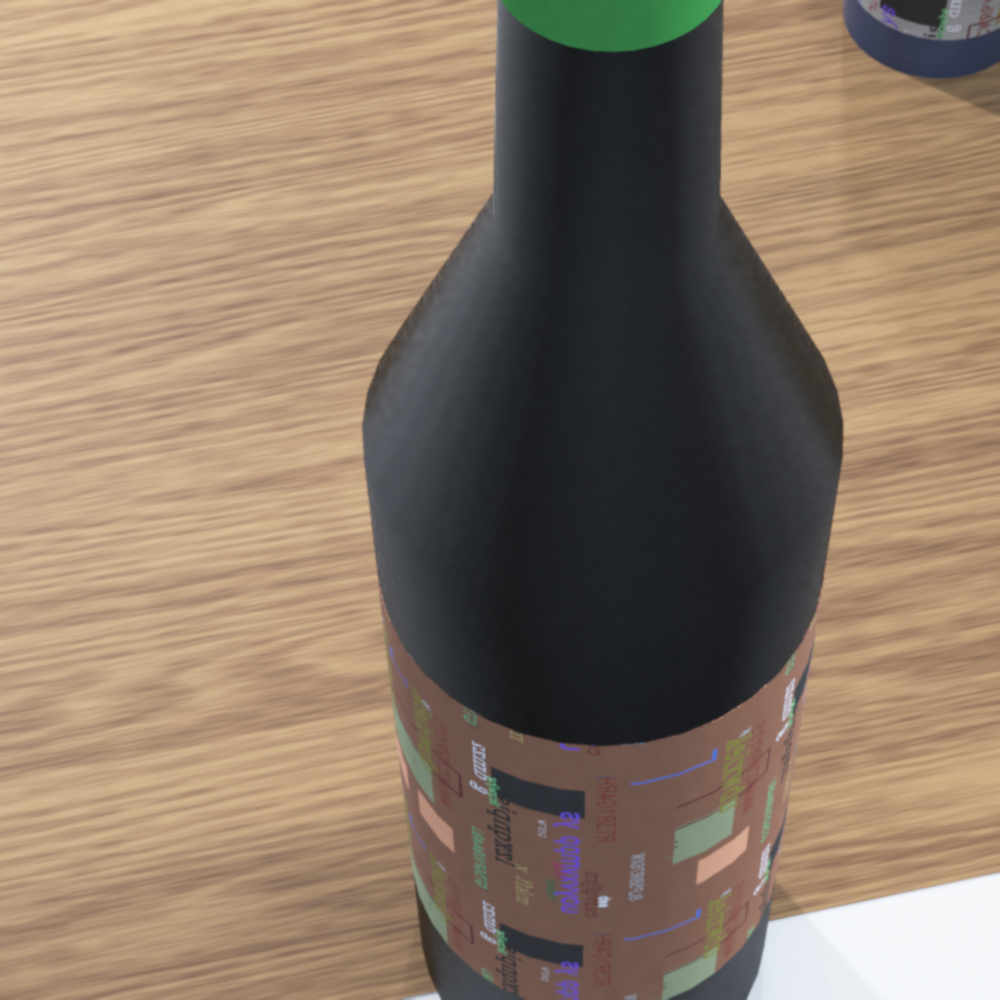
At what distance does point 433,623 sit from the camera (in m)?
0.388

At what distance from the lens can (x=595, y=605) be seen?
0.366 metres

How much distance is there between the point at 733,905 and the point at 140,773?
0.159m

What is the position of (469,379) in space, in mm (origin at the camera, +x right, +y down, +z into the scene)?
(-4, -17, 356)

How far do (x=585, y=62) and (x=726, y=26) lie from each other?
404 mm

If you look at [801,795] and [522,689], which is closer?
[522,689]

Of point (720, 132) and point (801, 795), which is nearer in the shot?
point (720, 132)

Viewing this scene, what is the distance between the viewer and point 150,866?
0.553 metres

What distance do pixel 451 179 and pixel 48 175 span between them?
11.0 cm

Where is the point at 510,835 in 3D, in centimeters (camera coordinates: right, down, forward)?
(0.2, 5.9, 43.2)

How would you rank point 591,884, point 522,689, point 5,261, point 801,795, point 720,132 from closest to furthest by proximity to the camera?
point 720,132 < point 522,689 < point 591,884 < point 801,795 < point 5,261

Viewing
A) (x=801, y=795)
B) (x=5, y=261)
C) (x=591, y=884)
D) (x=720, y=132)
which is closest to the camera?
(x=720, y=132)

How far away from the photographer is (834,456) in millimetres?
382

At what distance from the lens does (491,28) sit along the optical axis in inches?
27.44

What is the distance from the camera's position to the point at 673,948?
470 millimetres

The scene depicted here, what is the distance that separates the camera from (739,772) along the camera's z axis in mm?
423

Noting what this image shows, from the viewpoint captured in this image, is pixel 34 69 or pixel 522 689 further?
pixel 34 69

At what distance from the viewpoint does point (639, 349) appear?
0.343 m

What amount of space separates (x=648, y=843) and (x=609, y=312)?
12.4 cm

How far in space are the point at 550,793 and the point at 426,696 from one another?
2.6cm

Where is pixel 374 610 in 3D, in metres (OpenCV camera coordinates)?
(-0.030, 0.026, 0.590)

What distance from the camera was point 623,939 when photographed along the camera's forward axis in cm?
46.1

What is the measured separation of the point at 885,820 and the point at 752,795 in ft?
0.420
